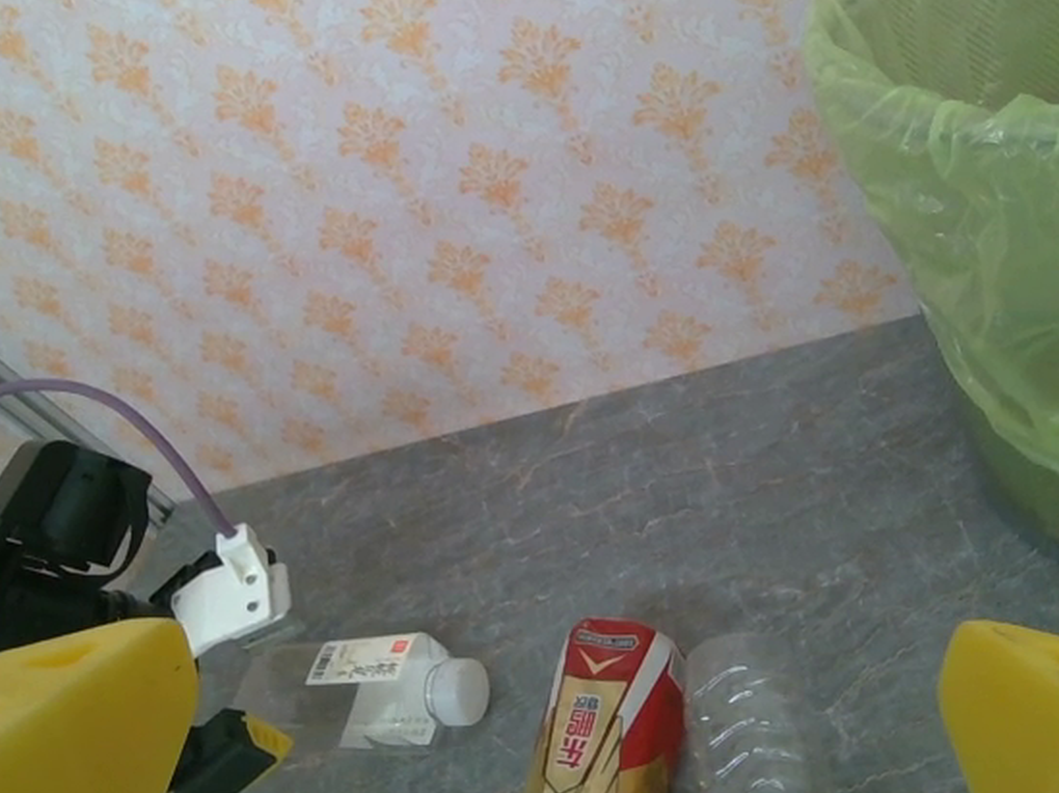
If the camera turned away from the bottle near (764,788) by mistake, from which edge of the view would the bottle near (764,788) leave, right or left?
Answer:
Right.
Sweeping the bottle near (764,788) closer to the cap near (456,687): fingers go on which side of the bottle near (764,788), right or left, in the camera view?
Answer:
Right.
